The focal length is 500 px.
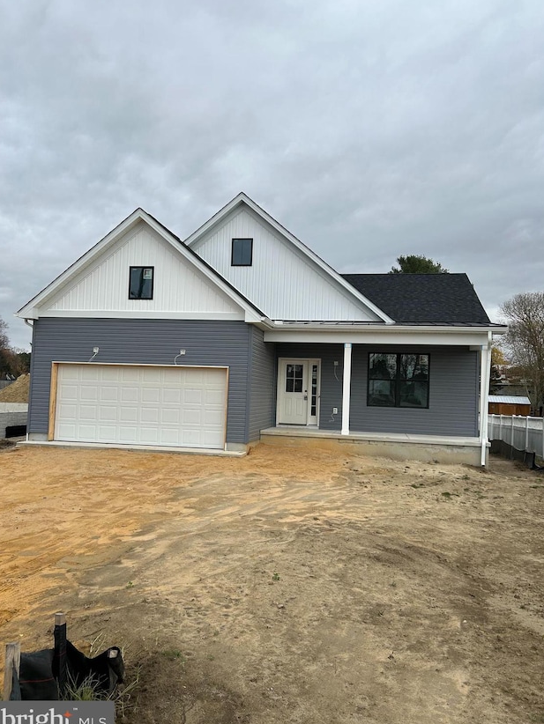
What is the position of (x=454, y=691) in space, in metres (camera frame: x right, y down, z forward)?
(1.11, 2.00, 3.02)

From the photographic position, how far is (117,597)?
13.7 ft

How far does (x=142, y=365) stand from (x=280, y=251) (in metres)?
5.44

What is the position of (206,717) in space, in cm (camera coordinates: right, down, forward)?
(-35, 193, 271)

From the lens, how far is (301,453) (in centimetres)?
1280

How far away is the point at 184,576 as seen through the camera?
4656 mm

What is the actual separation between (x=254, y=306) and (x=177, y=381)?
2.99 metres

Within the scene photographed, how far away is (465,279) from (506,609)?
1430 cm

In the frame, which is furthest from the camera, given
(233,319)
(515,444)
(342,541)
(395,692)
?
(515,444)

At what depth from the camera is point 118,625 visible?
366 cm

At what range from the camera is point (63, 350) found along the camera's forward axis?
44.4 ft

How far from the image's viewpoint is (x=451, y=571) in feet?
16.9

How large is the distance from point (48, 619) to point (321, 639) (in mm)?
2067

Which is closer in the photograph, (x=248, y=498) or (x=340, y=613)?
(x=340, y=613)

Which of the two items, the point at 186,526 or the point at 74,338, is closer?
the point at 186,526

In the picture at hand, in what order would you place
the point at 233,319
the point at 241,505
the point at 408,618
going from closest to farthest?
the point at 408,618
the point at 241,505
the point at 233,319

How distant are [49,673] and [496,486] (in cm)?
984

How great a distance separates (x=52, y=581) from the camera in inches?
182

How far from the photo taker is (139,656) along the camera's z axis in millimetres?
3241

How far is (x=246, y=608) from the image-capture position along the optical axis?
4.02m

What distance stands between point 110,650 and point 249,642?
1.09m

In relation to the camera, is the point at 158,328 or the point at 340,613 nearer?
the point at 340,613

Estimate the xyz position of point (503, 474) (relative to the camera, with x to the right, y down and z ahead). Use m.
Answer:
(5.89, 2.86, 12.71)
